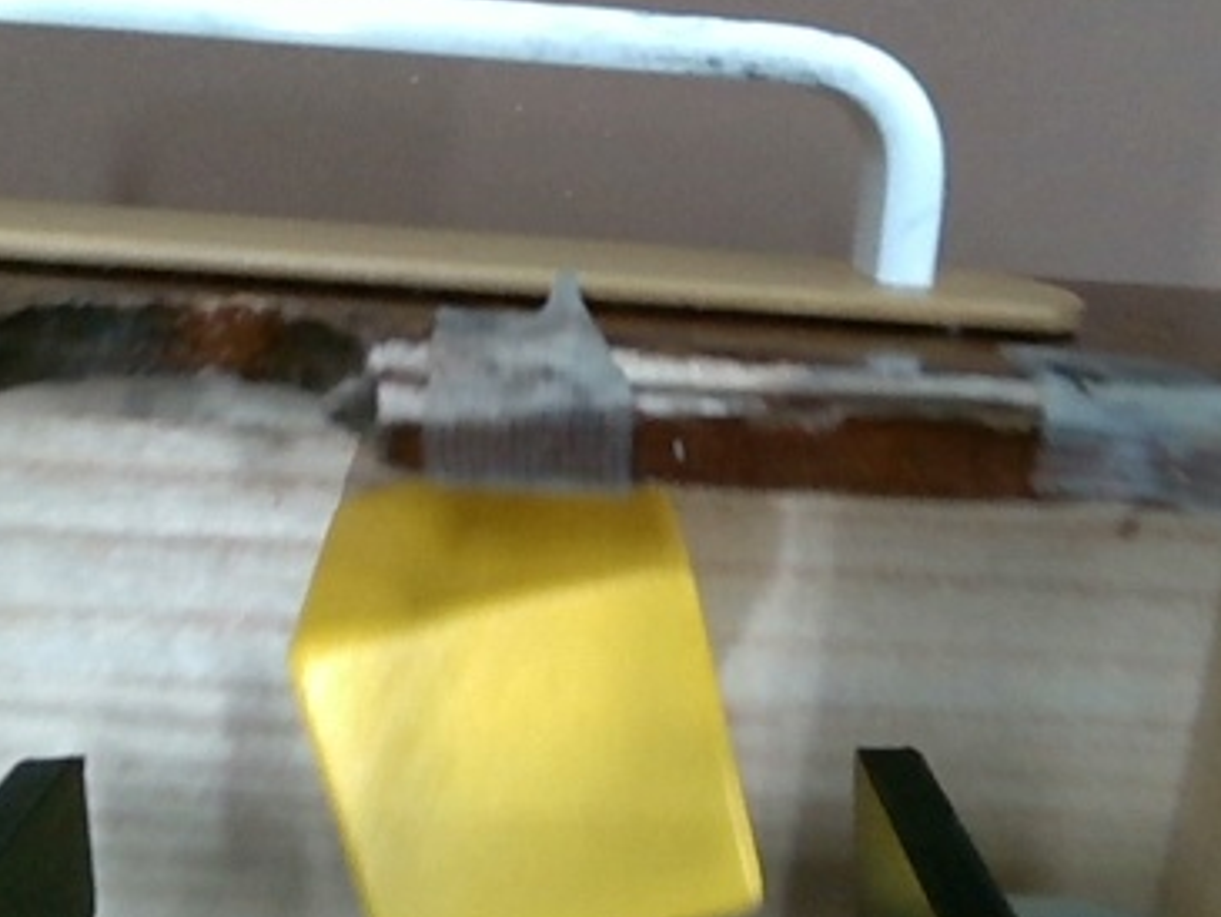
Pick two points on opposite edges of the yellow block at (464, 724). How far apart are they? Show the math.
True size ≈ 4.6 cm
Endpoints: (319, 757), (714, 668)
Size in the image = √((714 − 319)² + (757 − 668)²) = 405 px
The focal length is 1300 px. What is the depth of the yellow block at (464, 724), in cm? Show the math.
Distance from the camera = focal length × true size / size in the image = 1300 × 4.6 / 405 = 14.8 cm
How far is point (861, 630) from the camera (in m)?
0.202
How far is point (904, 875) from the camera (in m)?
0.124
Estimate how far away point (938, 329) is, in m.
0.152
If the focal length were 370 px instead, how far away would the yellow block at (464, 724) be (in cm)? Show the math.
Distance from the camera = focal length × true size / size in the image = 370 × 4.6 / 405 = 4.2 cm
